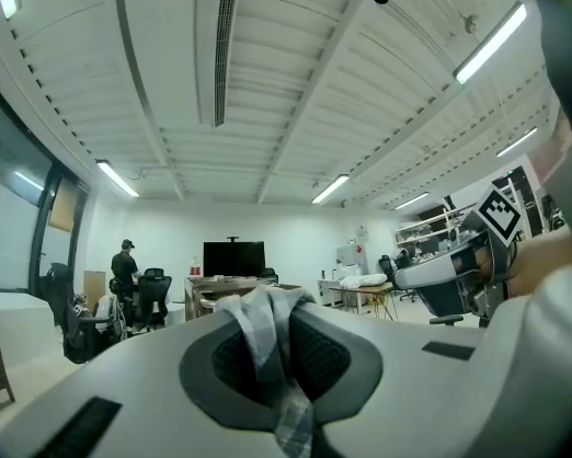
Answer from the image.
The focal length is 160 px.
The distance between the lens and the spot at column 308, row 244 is 14.1 feet.
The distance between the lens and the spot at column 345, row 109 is 5.8 feet.
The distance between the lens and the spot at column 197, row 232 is 11.2 feet.
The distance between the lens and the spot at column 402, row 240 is 18.3 feet.
